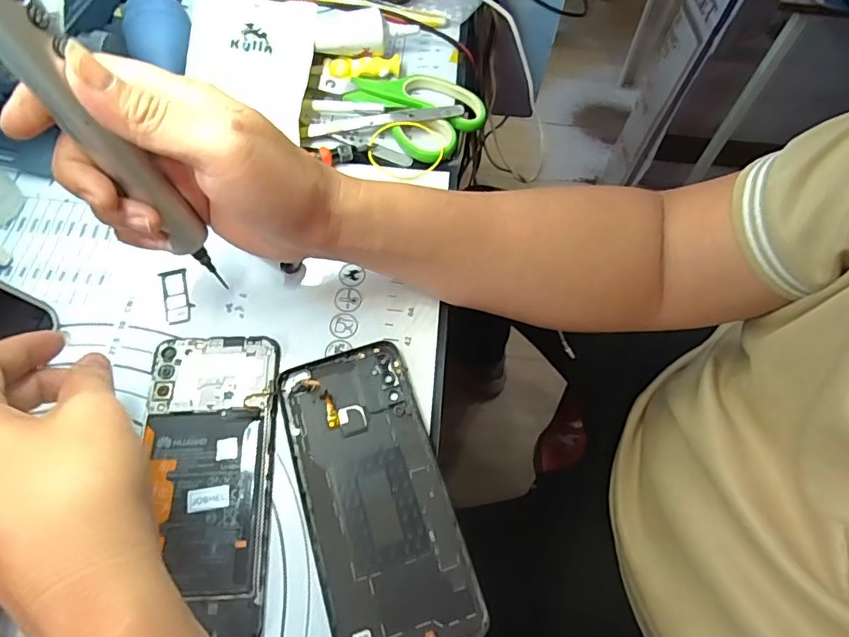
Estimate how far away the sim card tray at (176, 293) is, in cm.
32.5
